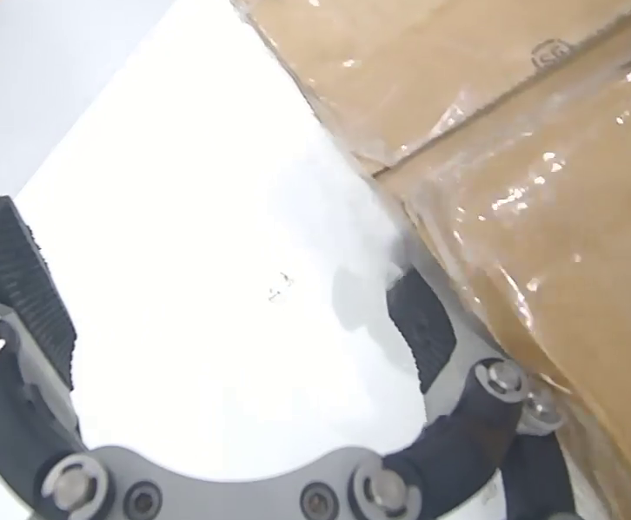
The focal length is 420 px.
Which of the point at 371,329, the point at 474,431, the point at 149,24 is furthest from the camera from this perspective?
the point at 149,24

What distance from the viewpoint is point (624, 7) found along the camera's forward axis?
0.330 ft

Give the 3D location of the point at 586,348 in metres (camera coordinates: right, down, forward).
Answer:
(0.055, 0.018, 0.096)

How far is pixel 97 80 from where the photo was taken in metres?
1.174

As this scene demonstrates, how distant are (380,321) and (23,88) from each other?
1630mm

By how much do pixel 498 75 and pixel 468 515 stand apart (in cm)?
24.2

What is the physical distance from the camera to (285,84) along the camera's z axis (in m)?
0.314

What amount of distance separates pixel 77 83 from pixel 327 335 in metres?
1.361

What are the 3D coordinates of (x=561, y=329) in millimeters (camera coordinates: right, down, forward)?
(51, 14, 97)

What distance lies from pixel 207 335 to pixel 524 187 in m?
0.262

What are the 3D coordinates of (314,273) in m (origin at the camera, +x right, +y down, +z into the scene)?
(-0.001, 0.009, 0.296)

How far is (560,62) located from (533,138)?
0.081ft

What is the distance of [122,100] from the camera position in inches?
14.32

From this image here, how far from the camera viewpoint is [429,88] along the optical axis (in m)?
0.114

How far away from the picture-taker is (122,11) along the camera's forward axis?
1.181m

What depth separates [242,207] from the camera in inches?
12.44

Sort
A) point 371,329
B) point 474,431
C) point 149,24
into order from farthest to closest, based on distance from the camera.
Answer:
point 149,24 > point 371,329 > point 474,431

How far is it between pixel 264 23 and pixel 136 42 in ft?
4.217

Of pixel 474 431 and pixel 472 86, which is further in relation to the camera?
pixel 472 86

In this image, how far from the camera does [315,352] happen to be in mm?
291

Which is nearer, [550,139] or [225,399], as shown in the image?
[550,139]

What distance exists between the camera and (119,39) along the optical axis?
3.832 feet

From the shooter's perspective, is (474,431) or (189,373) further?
(189,373)
